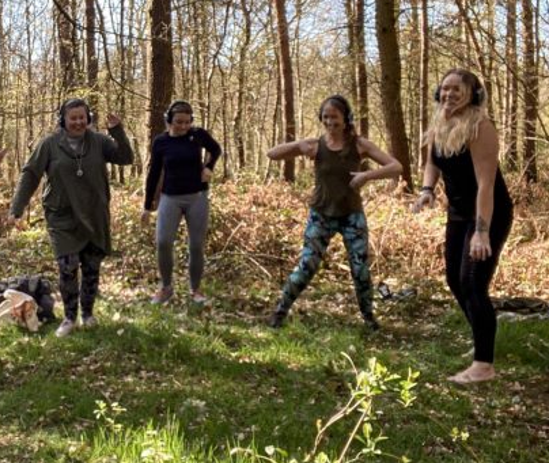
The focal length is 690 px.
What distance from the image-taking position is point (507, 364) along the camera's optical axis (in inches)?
227

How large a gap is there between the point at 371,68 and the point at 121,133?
1720 centimetres

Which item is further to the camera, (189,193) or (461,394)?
(189,193)

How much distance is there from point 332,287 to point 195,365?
3.05 metres

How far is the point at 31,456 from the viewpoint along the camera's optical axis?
3.92 meters

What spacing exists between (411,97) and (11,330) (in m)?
18.4

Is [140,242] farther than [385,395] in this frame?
Yes

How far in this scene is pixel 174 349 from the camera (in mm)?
5881

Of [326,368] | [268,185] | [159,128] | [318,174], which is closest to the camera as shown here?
[326,368]

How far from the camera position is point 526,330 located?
6.34 metres

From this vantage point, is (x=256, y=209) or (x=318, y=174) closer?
(x=318, y=174)

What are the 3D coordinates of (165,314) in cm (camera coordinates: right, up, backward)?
(-112, -84, -707)

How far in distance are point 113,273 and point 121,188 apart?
5.79m

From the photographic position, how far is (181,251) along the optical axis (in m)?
9.37

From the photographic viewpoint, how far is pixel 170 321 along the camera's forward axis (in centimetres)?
679

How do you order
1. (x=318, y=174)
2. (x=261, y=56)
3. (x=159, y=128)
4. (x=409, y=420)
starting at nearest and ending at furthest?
(x=409, y=420), (x=318, y=174), (x=159, y=128), (x=261, y=56)

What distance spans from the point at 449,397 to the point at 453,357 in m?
1.01

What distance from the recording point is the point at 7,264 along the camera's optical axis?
928 centimetres

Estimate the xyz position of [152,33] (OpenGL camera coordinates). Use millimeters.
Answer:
(-1665, 2723, -9165)

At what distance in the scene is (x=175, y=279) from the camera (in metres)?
8.65

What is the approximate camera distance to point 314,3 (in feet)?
91.5

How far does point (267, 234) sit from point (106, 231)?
10.6ft

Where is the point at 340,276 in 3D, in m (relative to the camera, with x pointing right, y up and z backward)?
(0.79, -0.53, -8.68)
